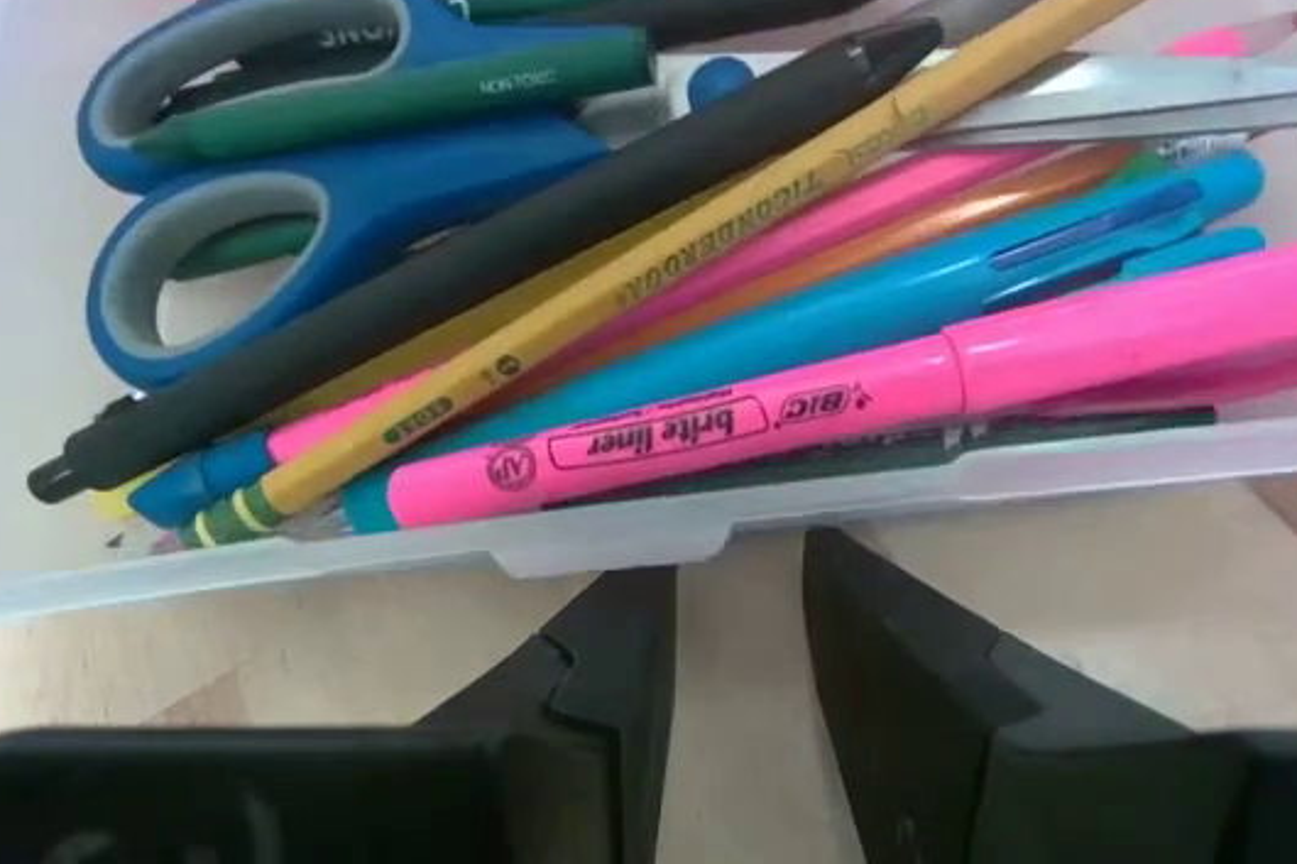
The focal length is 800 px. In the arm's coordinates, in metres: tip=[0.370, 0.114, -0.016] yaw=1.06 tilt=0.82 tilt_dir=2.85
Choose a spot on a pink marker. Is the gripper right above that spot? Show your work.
Pink marker: pixel (940, 179)
Going straight down, the gripper lands at: (748, 570)
Offset right in the picture: about 0.032 m
Offset up in the picture: about 0.050 m
Picture right, in the arm's axes = (cos(yaw), sin(yaw)) = (cos(1.06), sin(1.06)) = (0.489, 0.872)
Picture up, in the arm's axes = (-sin(yaw), cos(yaw)) = (-0.872, 0.489)
Move = offset right * picture right + offset up * picture up = 0.032 * (0.489, 0.872) + 0.050 * (-0.872, 0.489) = (-0.028, 0.052) m
Goal = tip + move = (0.370, 0.114) + (-0.028, 0.052) = (0.342, 0.166) m
Length of the move = sqrt((-0.028)^2 + 0.052^2) = 0.059 m
Lined up (within 0.02 m)? 0.059 >= 0.02, so no
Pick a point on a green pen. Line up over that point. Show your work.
Green pen: pixel (554, 72)
Going straight down, the gripper lands at: (748, 570)
Offset right in the picture: about -0.024 m
Offset up in the picture: about 0.071 m
Picture right, in the arm's axes = (cos(yaw), sin(yaw)) = (cos(1.06), sin(1.06)) = (0.489, 0.872)
Picture up, in the arm's axes = (-sin(yaw), cos(yaw)) = (-0.872, 0.489)
Move = offset right * picture right + offset up * picture up = -0.024 * (0.489, 0.872) + 0.071 * (-0.872, 0.489) = (-0.074, 0.014) m
Goal = tip + move = (0.370, 0.114) + (-0.074, 0.014) = (0.296, 0.128) m
Length of the move = sqrt((-0.074)^2 + 0.014^2) = 0.075 m
Lined up before the move (within 0.02 m)? 0.075 >= 0.02, so no
